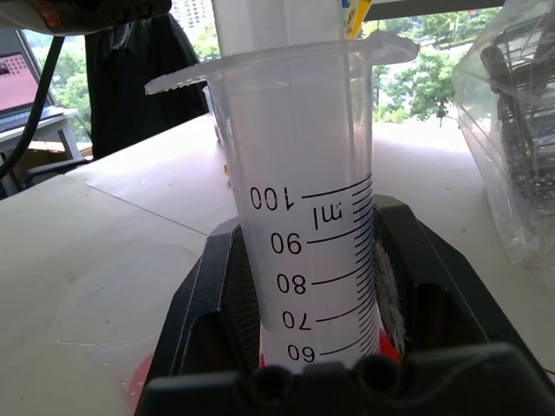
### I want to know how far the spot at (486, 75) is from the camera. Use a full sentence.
The spot at (486, 75) appears at a camera distance of 27.3 centimeters.

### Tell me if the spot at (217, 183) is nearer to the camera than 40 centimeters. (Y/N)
N.

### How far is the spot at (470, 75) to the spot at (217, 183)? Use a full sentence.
The spot at (217, 183) lies at a distance from the spot at (470, 75) of about 32.4 centimeters.

